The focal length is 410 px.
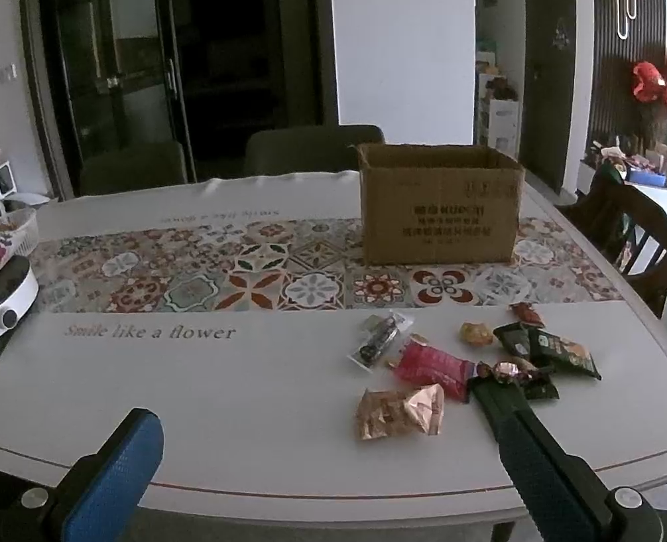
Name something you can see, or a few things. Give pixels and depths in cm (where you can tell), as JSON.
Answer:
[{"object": "gold packet", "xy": [400, 411], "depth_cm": 33.8}, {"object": "pink packet", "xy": [432, 365], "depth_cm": 39.9}, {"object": "green chips bag", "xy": [563, 351], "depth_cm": 39.4}, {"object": "clear packet", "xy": [379, 338]}, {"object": "open cardboard box", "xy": [439, 204], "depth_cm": 55.7}]

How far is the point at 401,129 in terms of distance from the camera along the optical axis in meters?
1.704

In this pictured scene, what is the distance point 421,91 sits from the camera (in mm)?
1611

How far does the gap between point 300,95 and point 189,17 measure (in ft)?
2.229

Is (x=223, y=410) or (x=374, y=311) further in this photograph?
(x=374, y=311)

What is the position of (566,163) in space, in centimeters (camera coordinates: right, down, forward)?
(180.0, -85.8, 272.3)

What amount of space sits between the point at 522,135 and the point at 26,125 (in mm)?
3957

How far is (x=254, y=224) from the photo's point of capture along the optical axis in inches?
30.61

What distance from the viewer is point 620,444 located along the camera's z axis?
305 mm

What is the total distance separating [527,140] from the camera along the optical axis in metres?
3.383

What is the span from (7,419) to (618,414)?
0.714 metres

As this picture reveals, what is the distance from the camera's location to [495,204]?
0.553 m

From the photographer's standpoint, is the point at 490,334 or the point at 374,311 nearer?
the point at 490,334

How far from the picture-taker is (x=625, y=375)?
0.382 metres

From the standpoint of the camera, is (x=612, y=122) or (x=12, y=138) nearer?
(x=12, y=138)

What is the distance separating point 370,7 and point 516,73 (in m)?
2.684

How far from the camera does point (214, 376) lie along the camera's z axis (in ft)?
1.421

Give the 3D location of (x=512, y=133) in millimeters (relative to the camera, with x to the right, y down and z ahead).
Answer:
(1736, -1355, 3546)
